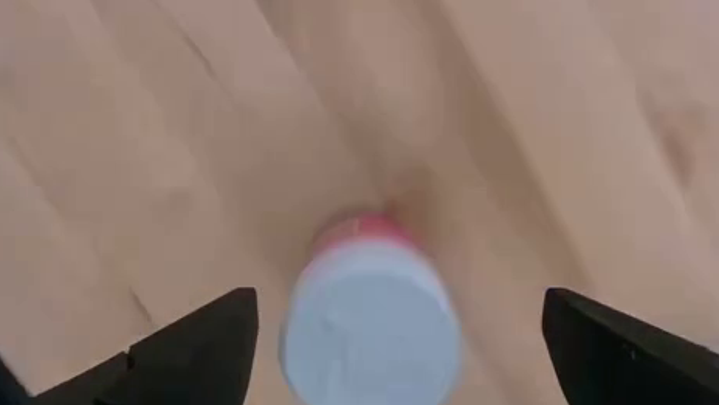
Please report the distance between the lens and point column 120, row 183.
17.1 centimetres

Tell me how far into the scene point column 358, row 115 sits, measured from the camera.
16.9 centimetres

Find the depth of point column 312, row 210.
17.3 centimetres

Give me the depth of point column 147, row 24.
16.4 centimetres

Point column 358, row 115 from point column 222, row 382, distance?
10.6 centimetres

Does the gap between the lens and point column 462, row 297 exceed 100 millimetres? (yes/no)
yes

